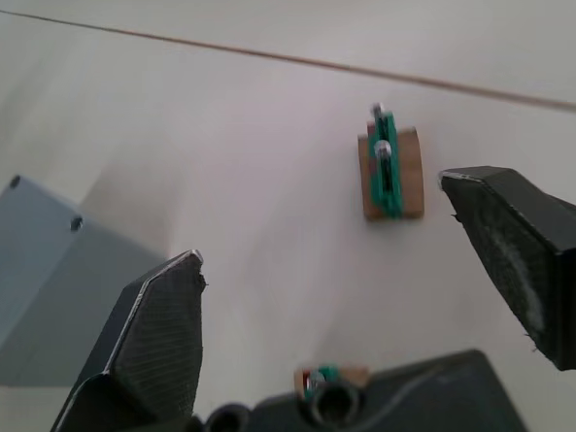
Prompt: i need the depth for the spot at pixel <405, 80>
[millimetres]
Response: 194

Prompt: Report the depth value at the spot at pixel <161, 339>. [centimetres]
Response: 7.8

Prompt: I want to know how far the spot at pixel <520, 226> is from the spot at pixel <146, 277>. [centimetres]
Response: 8.0

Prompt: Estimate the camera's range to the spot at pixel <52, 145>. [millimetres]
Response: 264

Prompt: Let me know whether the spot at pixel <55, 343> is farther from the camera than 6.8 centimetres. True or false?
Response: true

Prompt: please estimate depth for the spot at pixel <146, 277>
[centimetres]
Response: 8.9

